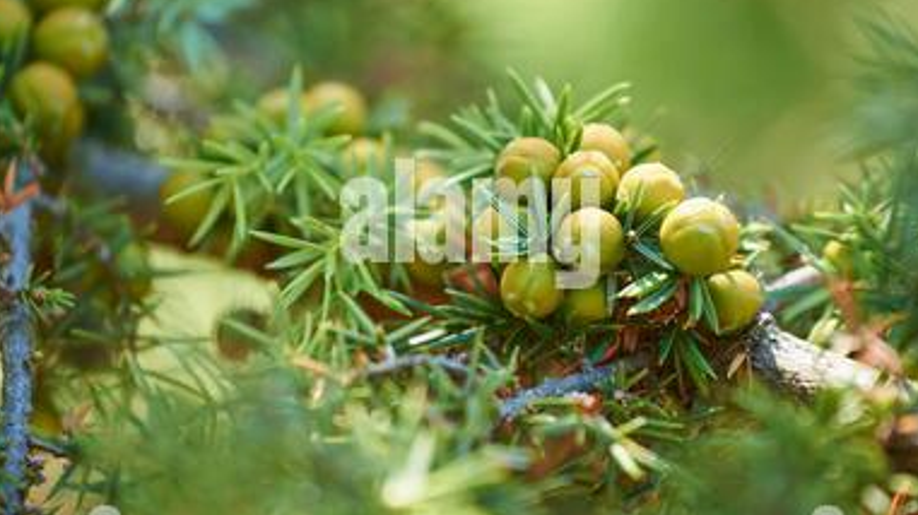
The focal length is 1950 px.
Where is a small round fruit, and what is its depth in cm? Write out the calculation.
Pixel: (49, 104)
Opposite edges: (27, 66), (68, 145)
Size in the image = √((68 - 27)² + (145 - 66)²) = 89 px
Actual size ≈ 1.1 cm
Depth = focal length × actual size / size in the image = 1950 × 1.1 / 89 = 24.1 cm
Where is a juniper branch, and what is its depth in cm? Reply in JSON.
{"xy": [13, 391], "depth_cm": 19.1}
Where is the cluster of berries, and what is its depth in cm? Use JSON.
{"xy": [49, 44], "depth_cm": 23.6}
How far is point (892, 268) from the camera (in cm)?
19.2
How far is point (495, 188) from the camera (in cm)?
20.2
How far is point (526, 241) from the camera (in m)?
0.194
